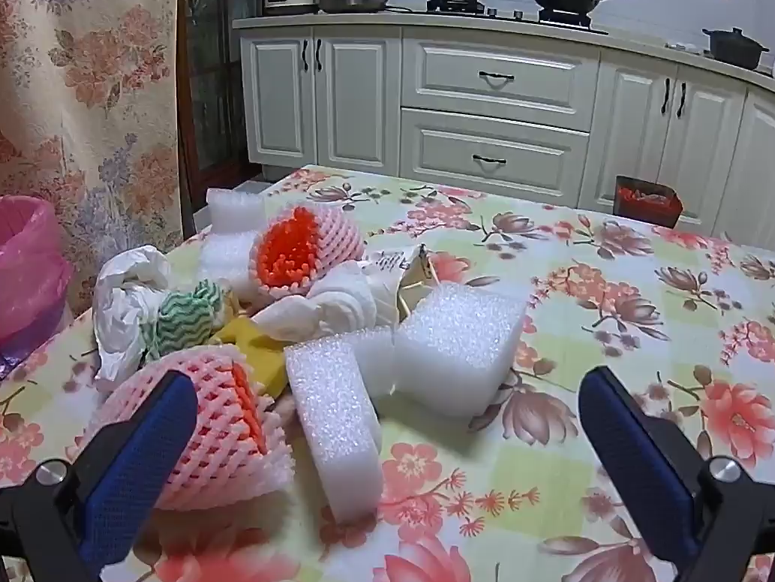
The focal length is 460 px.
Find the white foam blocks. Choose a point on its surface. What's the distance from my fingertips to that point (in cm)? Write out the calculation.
Where the fingertips would meet: pixel (391, 372), depth ≈ 12.9 cm
White foam blocks: pixel (451, 345), depth ≈ 25.5 cm
Forward = object depth - fingertip depth = 25.5 - 12.9 = 12.6 cm
Right of the fingertips ≈ 3.5 cm
Down from the fingertips ≈ 2.0 cm
Straight-line distance = sqrt(forward^2 + right^2 + down^2) = sqrt(12.6^2 + 3.5^2 + 2.0^2) = 13.2 cm
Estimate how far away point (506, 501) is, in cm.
21.5
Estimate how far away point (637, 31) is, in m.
1.733
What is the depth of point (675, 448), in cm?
7.1
